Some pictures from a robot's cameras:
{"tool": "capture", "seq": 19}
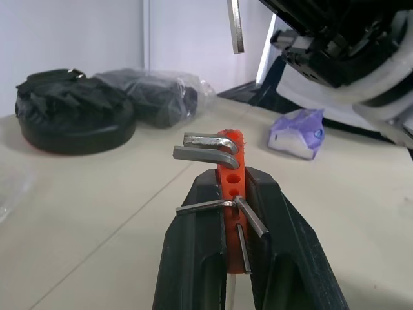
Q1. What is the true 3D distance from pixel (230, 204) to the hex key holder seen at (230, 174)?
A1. approx. 1.0cm

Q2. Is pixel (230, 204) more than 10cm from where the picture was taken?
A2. no

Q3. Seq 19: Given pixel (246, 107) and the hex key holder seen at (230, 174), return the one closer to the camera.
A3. the hex key holder seen at (230, 174)

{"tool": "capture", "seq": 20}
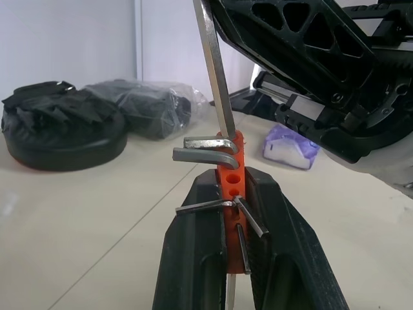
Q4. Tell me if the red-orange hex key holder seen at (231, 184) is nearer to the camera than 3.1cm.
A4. no

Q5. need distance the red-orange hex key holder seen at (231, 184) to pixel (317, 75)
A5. approx. 4.8cm

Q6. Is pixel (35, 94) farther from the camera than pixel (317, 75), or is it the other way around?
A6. pixel (35, 94)

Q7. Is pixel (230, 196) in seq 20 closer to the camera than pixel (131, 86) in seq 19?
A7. yes

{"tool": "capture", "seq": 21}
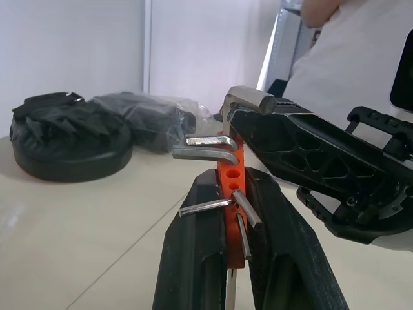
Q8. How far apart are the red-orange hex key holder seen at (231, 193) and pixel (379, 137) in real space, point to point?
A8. approx. 7.4cm

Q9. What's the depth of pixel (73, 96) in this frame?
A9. approx. 50.1cm

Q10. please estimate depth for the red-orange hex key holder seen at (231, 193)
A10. approx. 7.7cm

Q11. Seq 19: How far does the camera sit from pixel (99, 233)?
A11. approx. 28.3cm

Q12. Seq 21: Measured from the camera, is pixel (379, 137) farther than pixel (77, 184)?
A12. no

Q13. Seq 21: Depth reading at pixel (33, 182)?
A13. approx. 38.0cm

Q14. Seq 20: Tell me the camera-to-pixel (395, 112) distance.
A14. approx. 9.5cm

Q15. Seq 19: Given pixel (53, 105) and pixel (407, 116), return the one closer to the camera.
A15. pixel (407, 116)

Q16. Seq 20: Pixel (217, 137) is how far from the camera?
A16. approx. 7.6cm

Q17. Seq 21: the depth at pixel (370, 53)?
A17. approx. 52.7cm

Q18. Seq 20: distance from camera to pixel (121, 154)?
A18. approx. 45.6cm

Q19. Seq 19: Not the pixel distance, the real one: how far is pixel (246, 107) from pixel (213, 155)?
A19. approx. 65.5cm

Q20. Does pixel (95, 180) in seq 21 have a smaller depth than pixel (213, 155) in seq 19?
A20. no

